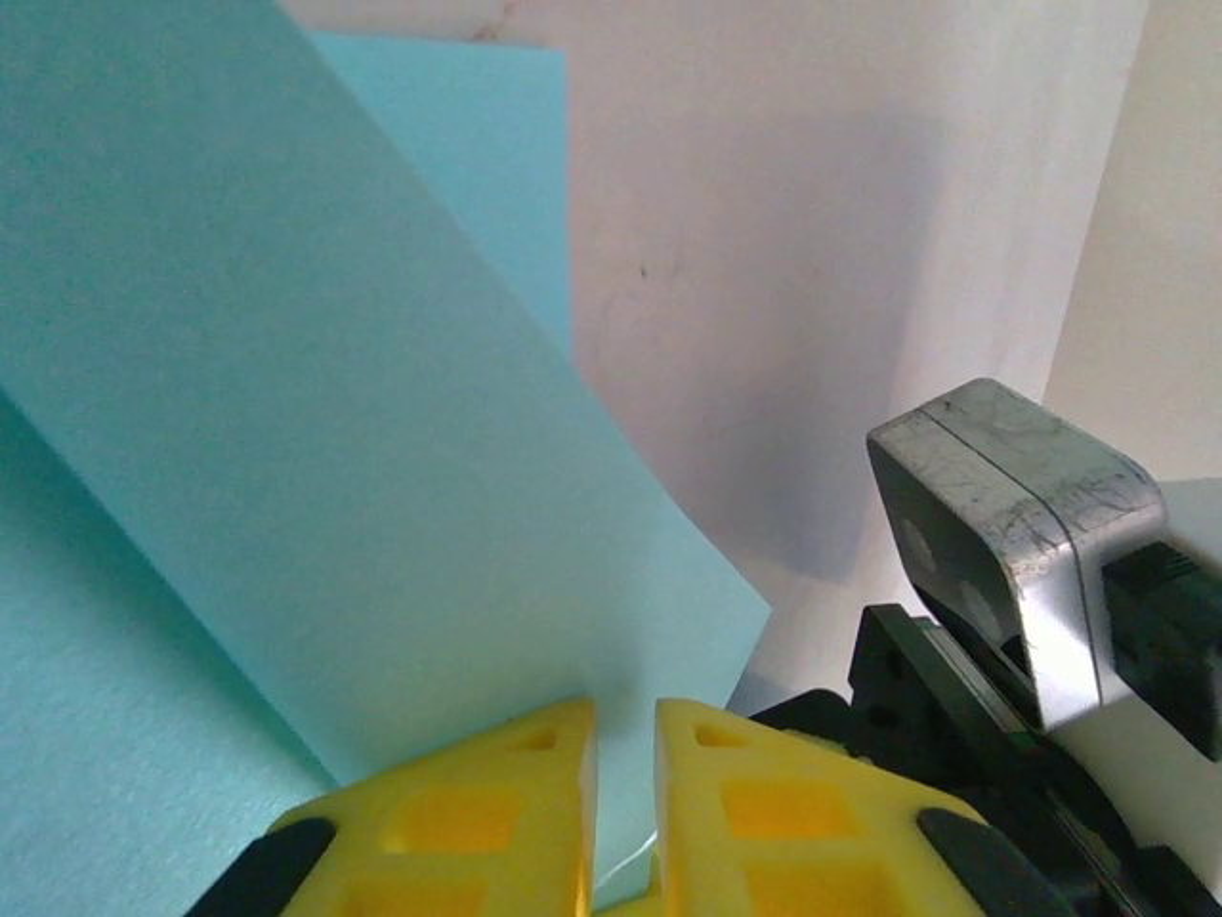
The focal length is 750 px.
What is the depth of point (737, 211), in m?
0.130
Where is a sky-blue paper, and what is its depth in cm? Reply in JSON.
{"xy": [316, 405], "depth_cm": 6.2}
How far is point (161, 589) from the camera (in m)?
0.062
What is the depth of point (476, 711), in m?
0.080
